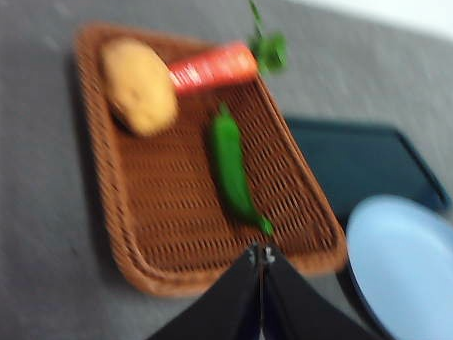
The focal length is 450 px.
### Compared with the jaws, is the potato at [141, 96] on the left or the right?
left

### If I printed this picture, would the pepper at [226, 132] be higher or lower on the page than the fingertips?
higher

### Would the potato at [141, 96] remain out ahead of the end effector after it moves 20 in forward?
no

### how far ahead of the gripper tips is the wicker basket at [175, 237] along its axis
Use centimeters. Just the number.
21.6

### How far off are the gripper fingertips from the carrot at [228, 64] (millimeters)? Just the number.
366

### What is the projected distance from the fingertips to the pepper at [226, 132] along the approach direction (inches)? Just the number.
12.2

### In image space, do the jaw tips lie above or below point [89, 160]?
below

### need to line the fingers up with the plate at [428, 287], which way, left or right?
right

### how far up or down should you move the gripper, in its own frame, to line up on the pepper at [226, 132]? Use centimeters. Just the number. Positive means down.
5.0

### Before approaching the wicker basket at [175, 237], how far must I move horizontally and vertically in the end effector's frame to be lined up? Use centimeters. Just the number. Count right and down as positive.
-7.1, 11.3

